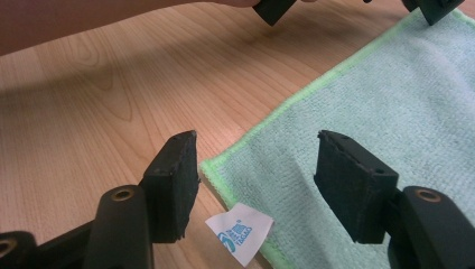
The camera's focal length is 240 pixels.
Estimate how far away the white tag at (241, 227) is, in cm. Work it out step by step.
Physical size ≈ 2.1 cm
Endpoints: (225, 244), (258, 211)
Size in pixels = √((258 − 225)² + (244 − 211)²) = 47 px
Depth = focal length × physical size / size in pixels = 240 × 2.1 / 47 = 10.7 cm
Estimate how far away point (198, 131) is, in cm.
15.1
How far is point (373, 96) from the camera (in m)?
0.16
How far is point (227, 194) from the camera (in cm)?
12.5
